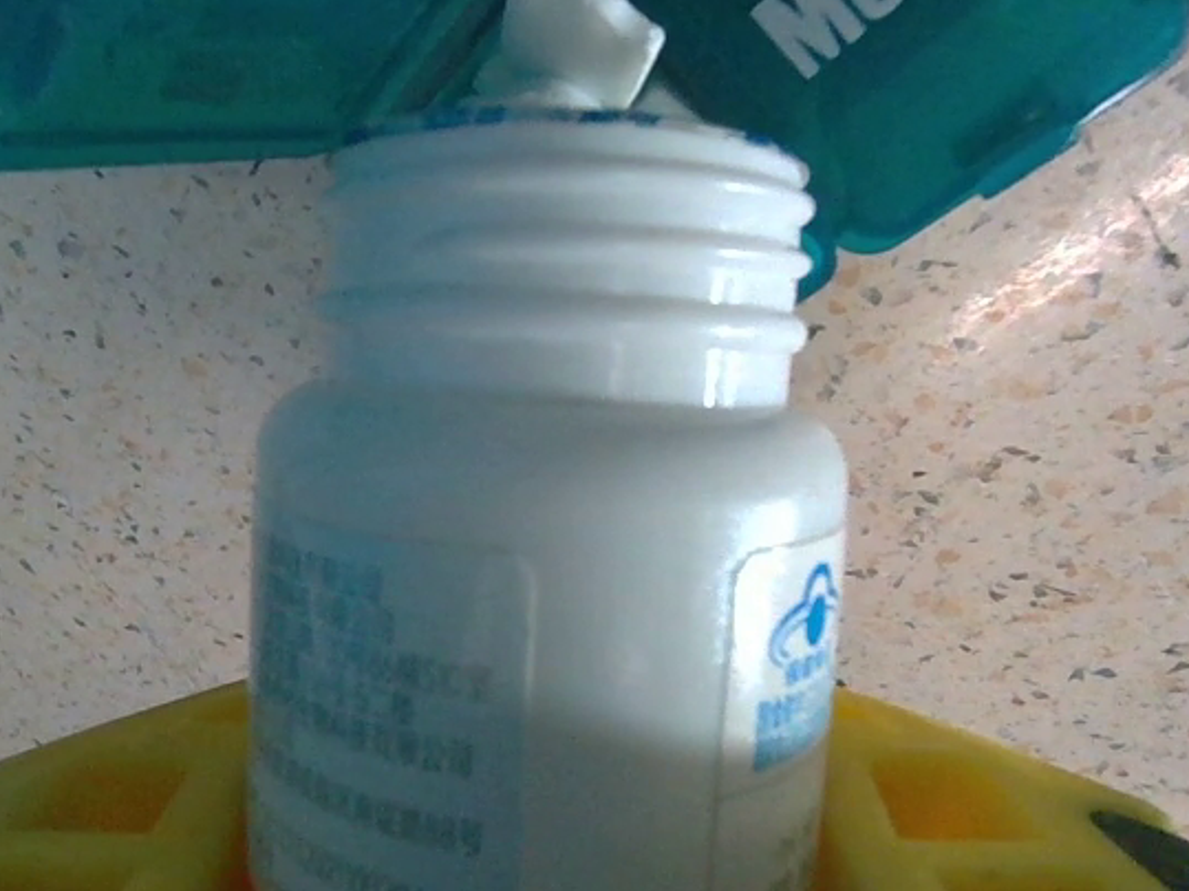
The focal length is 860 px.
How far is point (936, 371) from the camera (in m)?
0.10
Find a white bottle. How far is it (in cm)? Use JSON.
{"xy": [554, 510], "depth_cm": 4.9}
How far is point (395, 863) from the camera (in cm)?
5.2
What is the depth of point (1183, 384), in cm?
9.6
